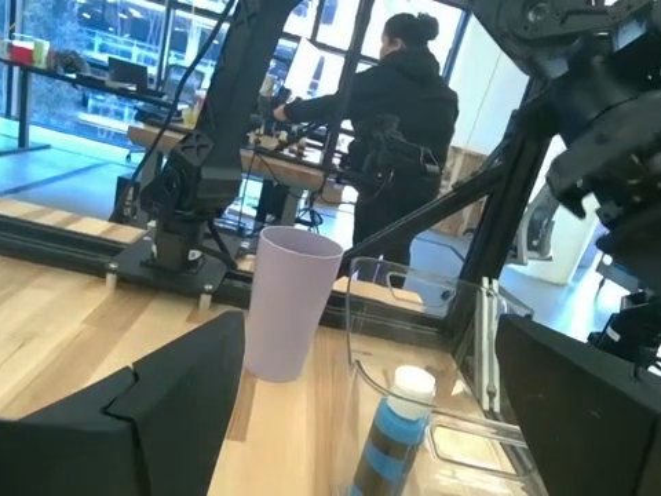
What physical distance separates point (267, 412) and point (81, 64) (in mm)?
4386

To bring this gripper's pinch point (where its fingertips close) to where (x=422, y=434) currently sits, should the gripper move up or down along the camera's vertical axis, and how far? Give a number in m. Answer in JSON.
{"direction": "down", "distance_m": 0.096}

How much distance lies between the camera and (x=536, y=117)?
1.004 ft

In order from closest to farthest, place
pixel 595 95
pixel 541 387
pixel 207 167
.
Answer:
1. pixel 541 387
2. pixel 595 95
3. pixel 207 167

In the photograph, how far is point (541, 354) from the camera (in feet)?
0.286

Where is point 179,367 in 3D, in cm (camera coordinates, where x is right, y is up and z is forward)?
(-2.5, -2.0, 7.4)

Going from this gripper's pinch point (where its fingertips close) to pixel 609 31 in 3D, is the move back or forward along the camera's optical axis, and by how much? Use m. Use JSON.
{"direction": "forward", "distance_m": 0.141}

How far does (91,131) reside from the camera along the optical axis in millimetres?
4169

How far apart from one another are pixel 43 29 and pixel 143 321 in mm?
4696

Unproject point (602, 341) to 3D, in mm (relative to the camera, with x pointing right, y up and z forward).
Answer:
(381, -130, 617)

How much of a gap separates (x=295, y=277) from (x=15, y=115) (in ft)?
15.846

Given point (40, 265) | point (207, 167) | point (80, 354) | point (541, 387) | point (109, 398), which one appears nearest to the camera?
point (109, 398)

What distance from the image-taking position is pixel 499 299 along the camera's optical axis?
1.705ft

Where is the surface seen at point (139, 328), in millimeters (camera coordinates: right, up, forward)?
(-189, -80, 441)

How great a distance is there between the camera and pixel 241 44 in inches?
17.09

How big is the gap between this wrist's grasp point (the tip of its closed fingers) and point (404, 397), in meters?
0.175

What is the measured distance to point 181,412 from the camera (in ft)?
0.233

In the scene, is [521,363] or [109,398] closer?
[109,398]

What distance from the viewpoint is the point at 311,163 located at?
6.376ft

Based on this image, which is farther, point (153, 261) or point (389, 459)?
point (153, 261)

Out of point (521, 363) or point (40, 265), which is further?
point (40, 265)

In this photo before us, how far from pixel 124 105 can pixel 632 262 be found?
4.578 m

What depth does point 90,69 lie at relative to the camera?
3.854 m

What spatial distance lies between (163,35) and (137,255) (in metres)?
4.219

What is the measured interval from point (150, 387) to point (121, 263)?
49.0cm

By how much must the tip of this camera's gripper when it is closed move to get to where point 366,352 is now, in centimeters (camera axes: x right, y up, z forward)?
(3.1, -9.9, 40.0)

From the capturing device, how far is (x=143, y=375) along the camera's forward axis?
71 mm
